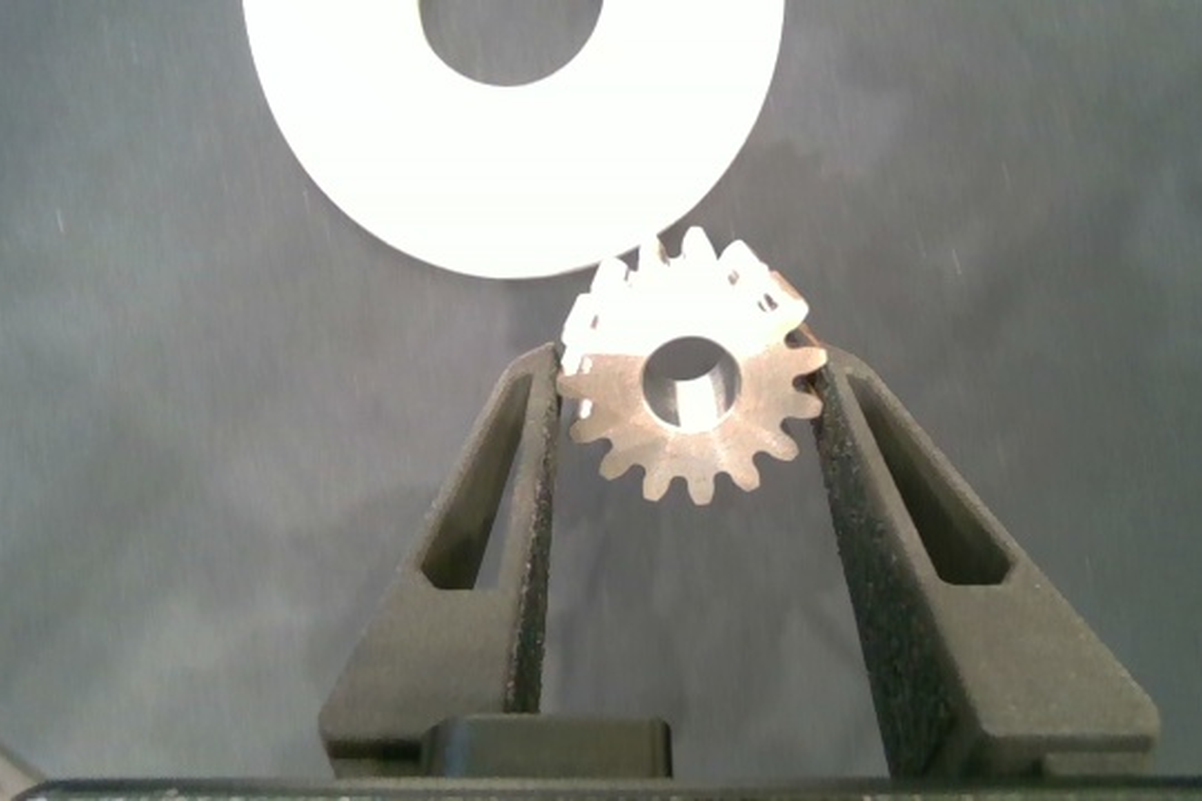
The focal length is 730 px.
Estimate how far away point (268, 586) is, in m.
0.221
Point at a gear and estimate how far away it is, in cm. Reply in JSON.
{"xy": [702, 303], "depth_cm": 10.4}
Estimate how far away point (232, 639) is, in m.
0.225
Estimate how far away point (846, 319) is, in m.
0.197
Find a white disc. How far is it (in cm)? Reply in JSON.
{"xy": [513, 181], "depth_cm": 18.6}
